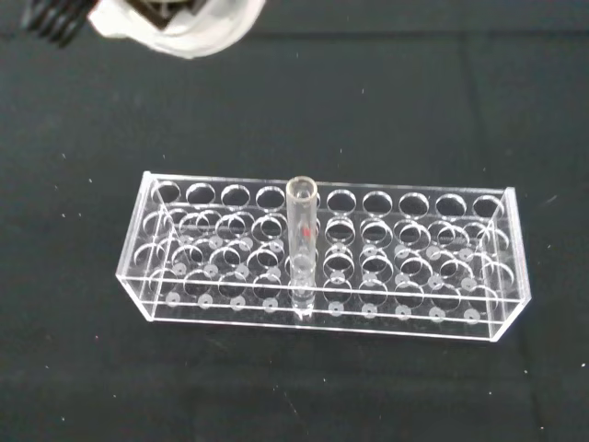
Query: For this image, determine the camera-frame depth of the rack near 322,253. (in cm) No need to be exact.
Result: 41
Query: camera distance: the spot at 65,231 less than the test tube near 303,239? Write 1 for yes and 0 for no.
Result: 0
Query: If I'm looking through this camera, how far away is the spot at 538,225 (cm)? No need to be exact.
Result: 45
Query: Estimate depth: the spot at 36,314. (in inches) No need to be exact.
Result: 16
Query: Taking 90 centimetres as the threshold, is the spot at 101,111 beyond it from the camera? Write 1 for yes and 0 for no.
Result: 0
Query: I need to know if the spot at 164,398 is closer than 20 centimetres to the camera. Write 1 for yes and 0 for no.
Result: 0
